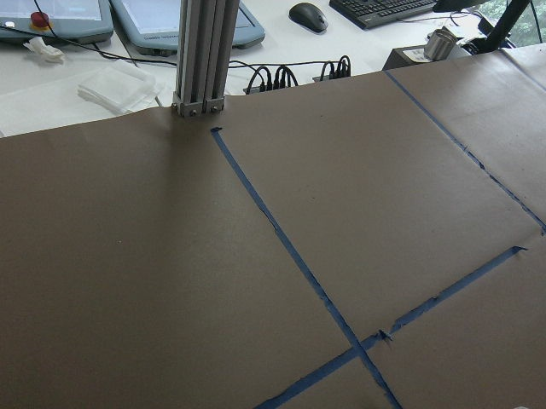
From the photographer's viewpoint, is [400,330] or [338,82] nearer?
[400,330]

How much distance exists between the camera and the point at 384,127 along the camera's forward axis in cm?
66.2

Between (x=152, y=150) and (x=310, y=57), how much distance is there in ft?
1.831

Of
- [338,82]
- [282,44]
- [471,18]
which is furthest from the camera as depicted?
[471,18]

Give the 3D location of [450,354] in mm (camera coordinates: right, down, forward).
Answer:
(194, 161, 433)

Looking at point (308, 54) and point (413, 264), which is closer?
point (413, 264)

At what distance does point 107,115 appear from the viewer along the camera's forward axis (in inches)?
26.09

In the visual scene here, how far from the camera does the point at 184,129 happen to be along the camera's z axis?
1.786 feet

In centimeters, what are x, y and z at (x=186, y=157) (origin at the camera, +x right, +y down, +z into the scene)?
(-11.3, -6.4, 51.5)

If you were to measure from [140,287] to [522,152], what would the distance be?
27.23 inches

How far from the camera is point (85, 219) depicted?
42.8 cm

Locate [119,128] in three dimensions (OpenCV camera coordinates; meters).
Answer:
(-0.201, -0.103, 0.517)

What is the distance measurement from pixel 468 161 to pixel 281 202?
1.170 feet

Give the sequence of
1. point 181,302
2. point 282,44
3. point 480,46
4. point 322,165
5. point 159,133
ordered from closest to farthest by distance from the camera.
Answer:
point 181,302 → point 159,133 → point 322,165 → point 282,44 → point 480,46

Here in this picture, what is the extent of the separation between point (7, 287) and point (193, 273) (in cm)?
17.0

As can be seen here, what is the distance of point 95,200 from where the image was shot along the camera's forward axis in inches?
17.49

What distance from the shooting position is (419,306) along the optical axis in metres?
0.462

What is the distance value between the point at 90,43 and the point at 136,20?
4.22 inches

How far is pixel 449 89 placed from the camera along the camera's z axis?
0.794 metres

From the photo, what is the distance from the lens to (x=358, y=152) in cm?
60.6

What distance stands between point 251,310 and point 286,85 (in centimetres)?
47.2

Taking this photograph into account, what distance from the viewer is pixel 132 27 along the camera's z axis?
78.3cm

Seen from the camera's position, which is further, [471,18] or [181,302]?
[471,18]
